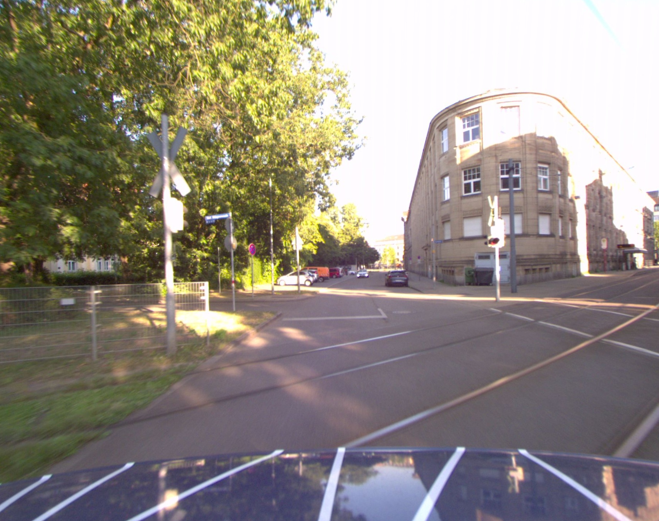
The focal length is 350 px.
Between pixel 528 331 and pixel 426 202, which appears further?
pixel 426 202

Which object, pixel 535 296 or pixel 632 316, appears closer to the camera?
pixel 632 316

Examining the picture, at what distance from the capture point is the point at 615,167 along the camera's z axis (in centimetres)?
4793

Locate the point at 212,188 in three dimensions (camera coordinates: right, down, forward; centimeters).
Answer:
(-414, -255, 1282)

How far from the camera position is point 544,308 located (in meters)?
12.6

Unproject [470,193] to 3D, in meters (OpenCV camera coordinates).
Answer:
(14.99, -7.07, 37.17)

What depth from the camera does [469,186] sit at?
3414 centimetres

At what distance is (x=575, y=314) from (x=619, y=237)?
2106 inches

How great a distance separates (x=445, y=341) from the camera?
7.69 meters

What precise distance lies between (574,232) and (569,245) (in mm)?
2929

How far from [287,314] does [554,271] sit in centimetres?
2499

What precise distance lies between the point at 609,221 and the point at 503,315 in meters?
46.1

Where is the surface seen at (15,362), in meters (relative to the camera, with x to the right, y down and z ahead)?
(-5.82, 1.90, 6.71)

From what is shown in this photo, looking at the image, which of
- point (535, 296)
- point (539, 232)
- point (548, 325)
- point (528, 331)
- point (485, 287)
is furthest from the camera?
point (539, 232)

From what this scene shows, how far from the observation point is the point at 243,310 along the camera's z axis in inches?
594

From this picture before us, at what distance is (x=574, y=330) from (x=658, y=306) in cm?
702

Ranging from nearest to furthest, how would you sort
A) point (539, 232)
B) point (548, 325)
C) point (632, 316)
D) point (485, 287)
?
point (548, 325) < point (632, 316) < point (485, 287) < point (539, 232)

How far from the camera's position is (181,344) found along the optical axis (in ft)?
25.7

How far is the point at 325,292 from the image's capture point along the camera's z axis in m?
26.2

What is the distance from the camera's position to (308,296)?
2206 centimetres

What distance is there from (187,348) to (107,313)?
9.05m

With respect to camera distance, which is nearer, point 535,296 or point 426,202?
point 535,296

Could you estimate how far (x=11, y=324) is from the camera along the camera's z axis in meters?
9.39
